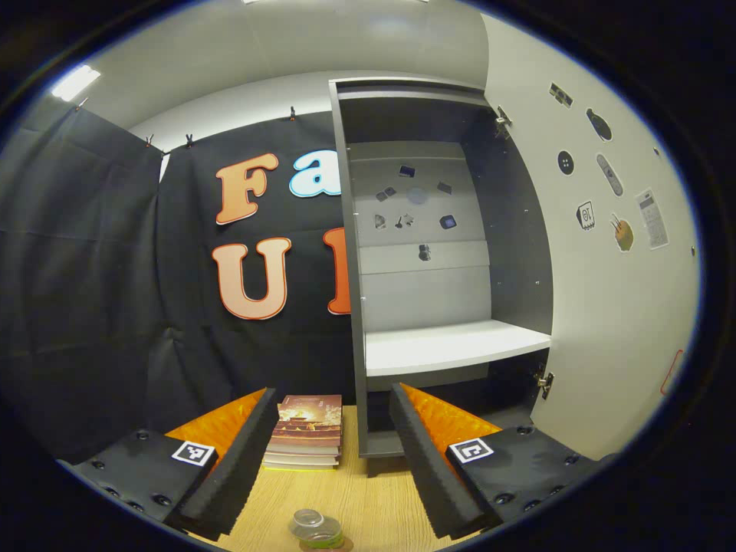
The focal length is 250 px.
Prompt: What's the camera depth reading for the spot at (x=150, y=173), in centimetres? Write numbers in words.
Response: Sixty-five centimetres

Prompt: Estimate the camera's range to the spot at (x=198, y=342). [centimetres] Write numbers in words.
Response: Seventy-five centimetres

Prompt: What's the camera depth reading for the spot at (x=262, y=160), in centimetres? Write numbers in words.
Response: Eighty-one centimetres

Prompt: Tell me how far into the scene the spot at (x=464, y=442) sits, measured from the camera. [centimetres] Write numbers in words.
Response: Seven centimetres

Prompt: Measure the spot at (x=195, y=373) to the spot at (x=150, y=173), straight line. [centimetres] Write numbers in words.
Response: One hundred centimetres

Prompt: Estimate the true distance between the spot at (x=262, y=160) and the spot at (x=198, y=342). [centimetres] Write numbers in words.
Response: Eighty-six centimetres

